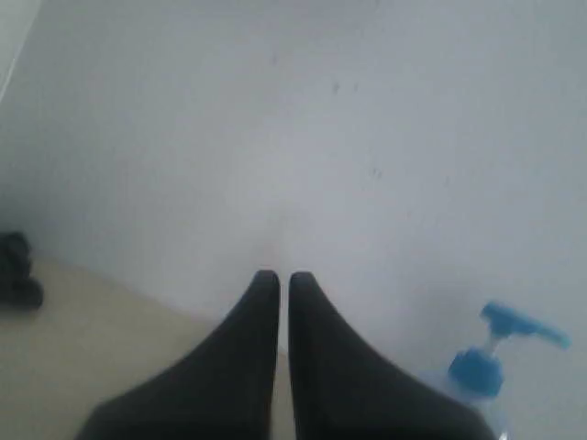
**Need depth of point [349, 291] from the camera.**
It's about 66.2 cm away.

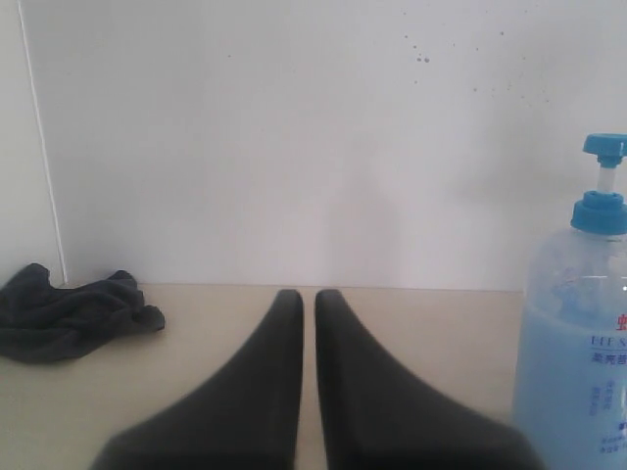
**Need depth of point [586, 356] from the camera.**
It's about 33.8 cm away.

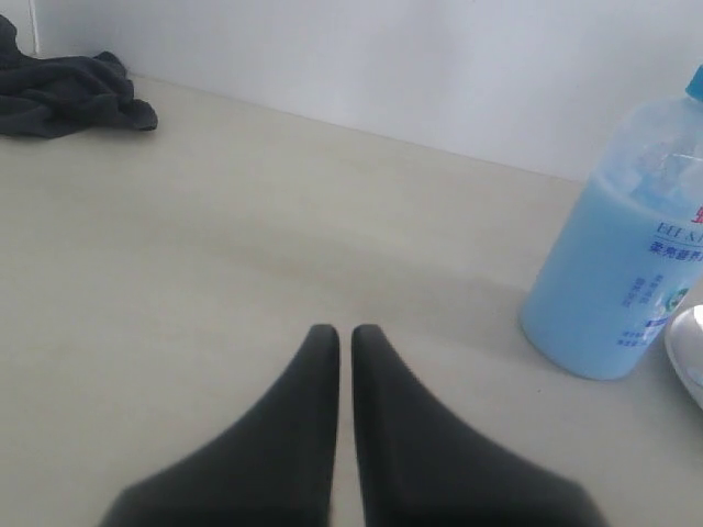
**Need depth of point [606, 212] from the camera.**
It's about 34.3 cm away.

